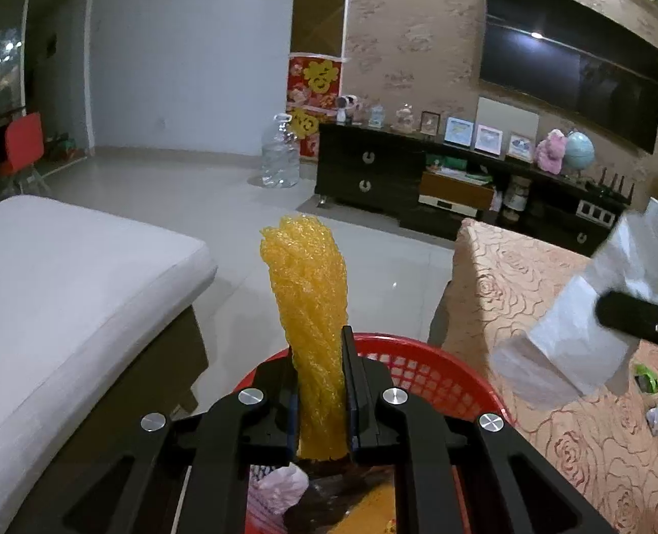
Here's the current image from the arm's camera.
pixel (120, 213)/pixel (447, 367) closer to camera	pixel (447, 367)
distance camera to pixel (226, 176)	75.5 inches
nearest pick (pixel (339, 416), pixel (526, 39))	pixel (339, 416)
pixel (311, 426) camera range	3.5 inches
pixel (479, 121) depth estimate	57.5 inches
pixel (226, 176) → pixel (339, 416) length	80.7 inches
